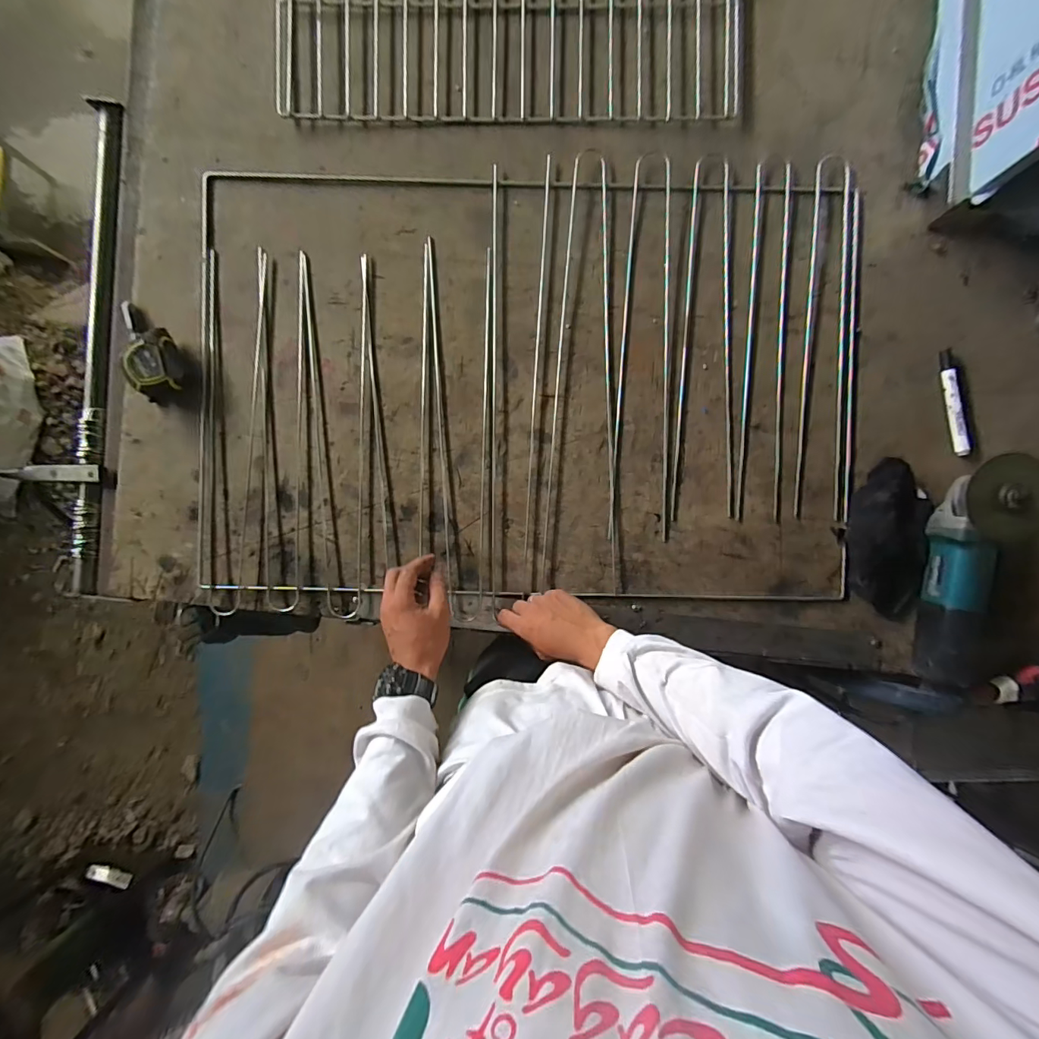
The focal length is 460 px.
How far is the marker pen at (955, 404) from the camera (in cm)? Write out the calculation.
Edges: (947, 350), (965, 458)
Actual size parallel to the image plane ≈ 14.7 cm
Size in the image = √((965 − 947)² + (458 − 350)²) = 109 px
Distance = focal length × actual size / size in the image = 460 × 14.7 / 109 = 62.0 cm
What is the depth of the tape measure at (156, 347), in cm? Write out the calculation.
Edges: (123, 301), (163, 402)
Actual size parallel to the image plane ≈ 14.0 cm
Size in the image = √((163 − 123)² + (402 − 301)²) = 109 px
Distance = focal length × actual size / size in the image = 460 × 14.0 / 109 = 59.1 cm
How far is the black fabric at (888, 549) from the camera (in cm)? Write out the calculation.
Edges: (899, 457), (880, 616)
Actual size parallel to the image plane ≈ 20.9 cm
Size in the image = √((899 − 880)² + (616 − 457)²) = 160 px
Distance = focal length × actual size / size in the image = 460 × 20.9 / 160 = 60.1 cm
